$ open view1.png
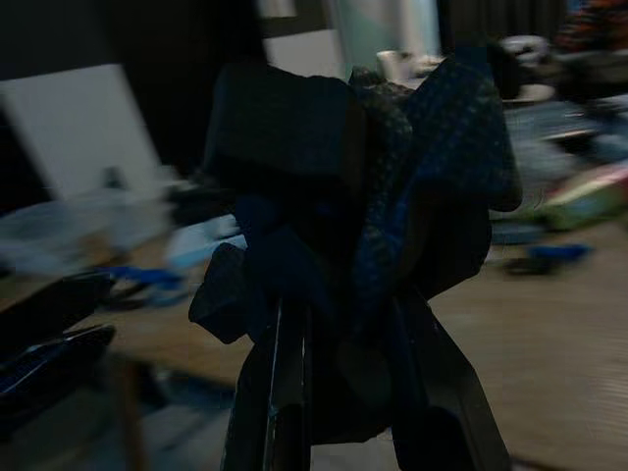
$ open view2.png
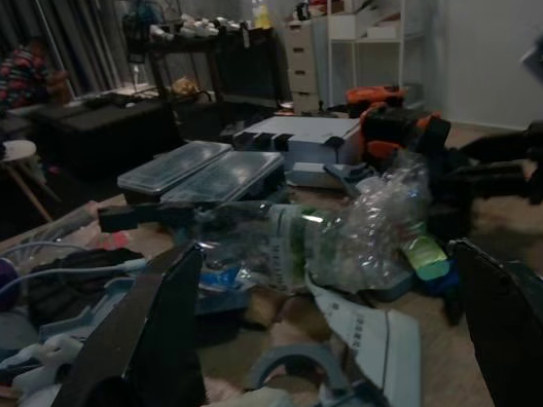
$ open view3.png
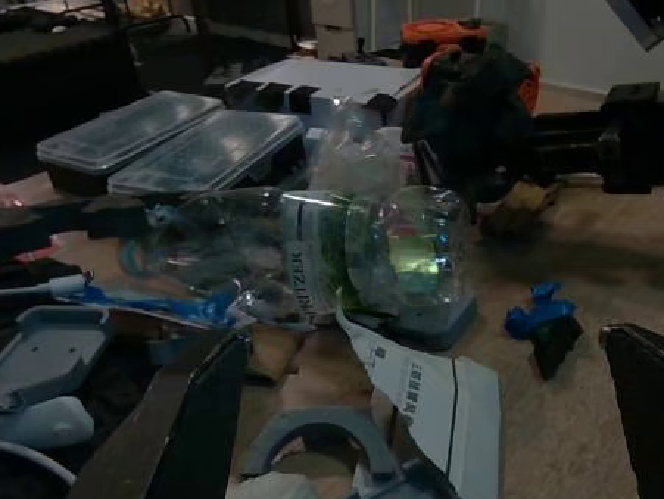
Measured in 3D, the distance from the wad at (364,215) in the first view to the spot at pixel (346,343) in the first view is three centimetres.
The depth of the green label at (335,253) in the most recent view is thirty-two centimetres.
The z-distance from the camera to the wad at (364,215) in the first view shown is eight centimetres.
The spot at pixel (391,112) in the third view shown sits fifty-two centimetres from the camera.
